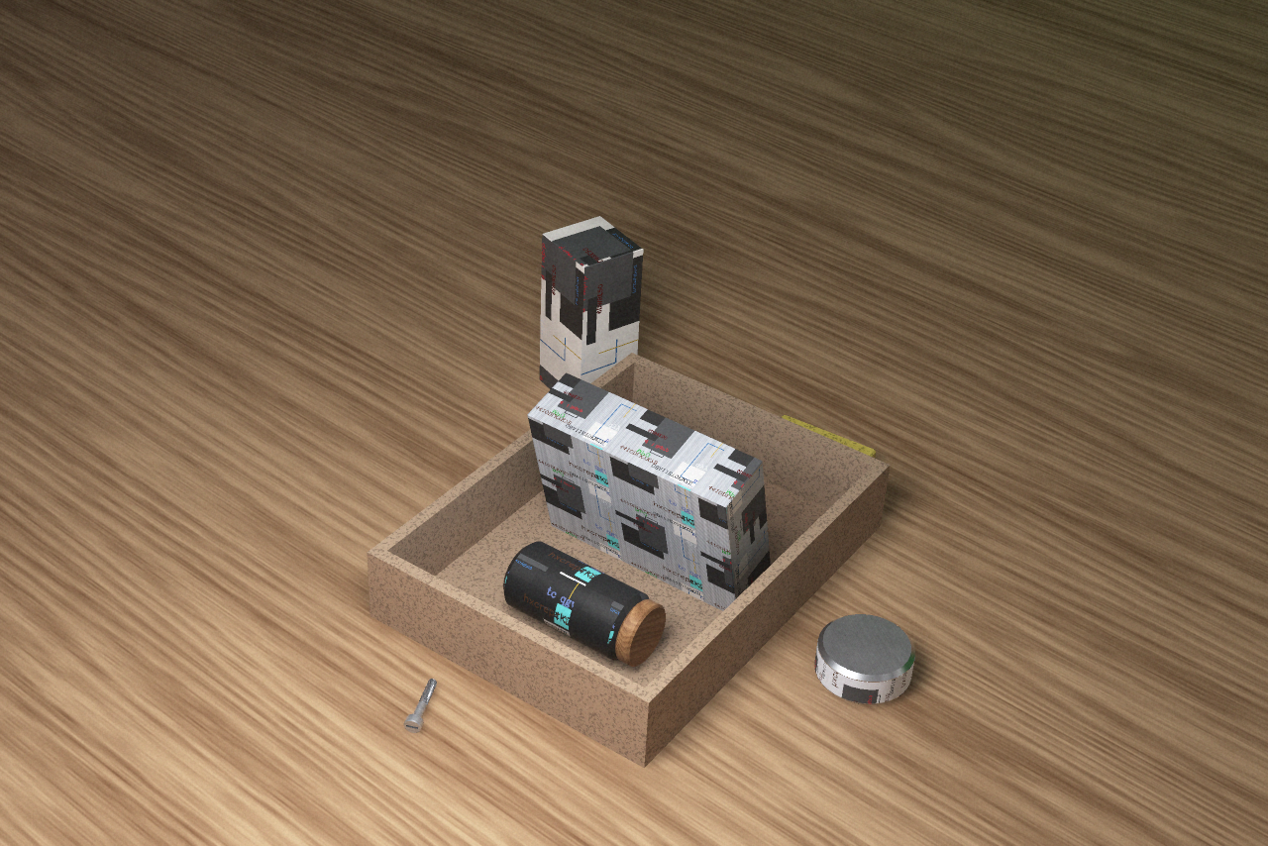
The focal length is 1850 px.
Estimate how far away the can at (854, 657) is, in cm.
158.3
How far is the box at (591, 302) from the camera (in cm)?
192.5
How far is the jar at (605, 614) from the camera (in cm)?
163.8
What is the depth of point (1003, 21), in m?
2.781
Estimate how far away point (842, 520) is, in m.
1.699
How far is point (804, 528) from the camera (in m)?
1.782
